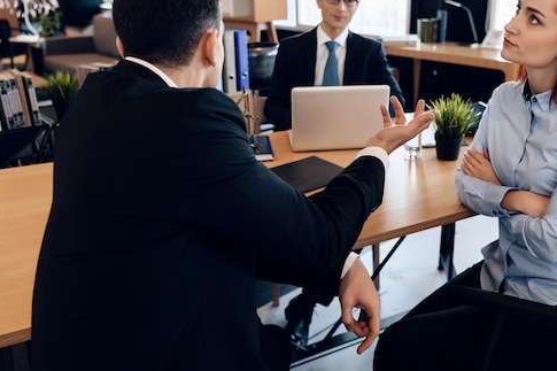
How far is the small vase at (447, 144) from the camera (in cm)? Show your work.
Edge pixels: (448, 135), (448, 161)
Actual span ≈ 8.9 cm
Span in pixels = 161 - 135 = 26 px
Focal length ≈ 510 px
Depth = focal length · actual span / span in pixels = 510 · 8.9 / 26 = 174.6 cm
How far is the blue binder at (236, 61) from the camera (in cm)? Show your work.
Edge pixels: (235, 29), (235, 93)
Actual span ≈ 25.2 cm
Span in pixels = 93 - 29 = 64 px
Depth = focal length · actual span / span in pixels = 510 · 25.2 / 64 = 200.8 cm
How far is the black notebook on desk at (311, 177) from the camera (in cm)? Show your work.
Edge pixels: (270, 168), (343, 169)
Actual span ≈ 22.7 cm
Span in pixels = √((343 - 270)² + (169 - 168)²) = 73 px
Depth = focal length · actual span / span in pixels = 510 · 22.7 / 73 = 158.6 cm
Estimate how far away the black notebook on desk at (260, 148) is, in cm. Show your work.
Edge pixels: (261, 135), (261, 161)
Actual span ≈ 9.3 cm
Span in pixels = 161 - 135 = 26 px
Depth = focal length · actual span / span in pixels = 510 · 9.3 / 26 = 182.4 cm
